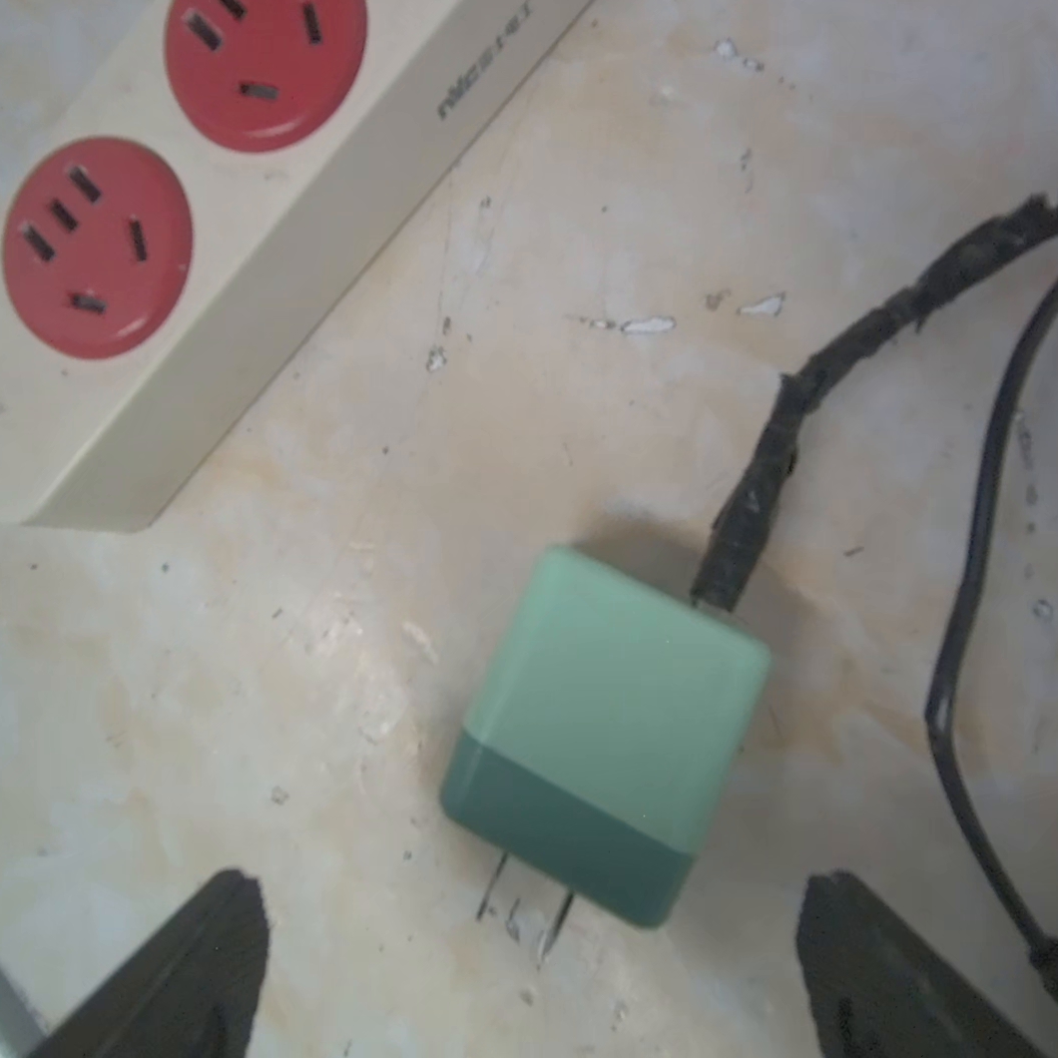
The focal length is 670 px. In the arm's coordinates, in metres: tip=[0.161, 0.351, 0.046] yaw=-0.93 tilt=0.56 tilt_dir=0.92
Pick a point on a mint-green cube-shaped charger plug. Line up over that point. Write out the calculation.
Mint-green cube-shaped charger plug: at (608, 719)
Spot straight below the gripper: (548, 860)
Error right in the image ≈ 0.009 m
Error up in the image ≈ 0.020 m
Image right, in the arm's axes = (cos(yaw), sin(yaw)) = (cos(-0.93), sin(-0.93)) = (0.598, -0.802)
Image up, in the arm's axes = (-sin(yaw), cos(yaw)) = (0.802, 0.598)
Move = error right · image right + error up · image up = 0.009 · (0.598, -0.802) + 0.020 · (0.802, 0.598) = (0.021, 0.005) m
Target = tip + move = (0.161, 0.351) + (0.021, 0.005) = (0.182, 0.356) m
Length of the move = √(0.021² + 0.005²) = 0.022 m
Lined up before the move (within 0.02 m)? 0.022 ≥ 0.02, so no
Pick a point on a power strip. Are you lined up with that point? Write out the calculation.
Power strip: at (109, 323)
Spot straight below the gripper: (548, 860)
Error right in the image ≈ -0.077 m
Error up in the image ≈ 0.080 m
Image right, in the arm's axes = (cos(yaw), sin(yaw)) = (cos(-0.93), sin(-0.93)) = (0.598, -0.802)
Image up, in the arm's axes = (-sin(yaw), cos(yaw)) = (0.802, 0.598)
Move = error right · image right + error up · image up = -0.077 · (0.598, -0.802) + 0.080 · (0.802, 0.598) = (0.018, 0.110) m
Target = tip + move = (0.161, 0.351) + (0.018, 0.110) = (0.179, 0.461) m
Length of the move = √(0.018² + 0.110²) = 0.111 m
Lined up (within 0.02 m)? 0.111 ≥ 0.02, so no
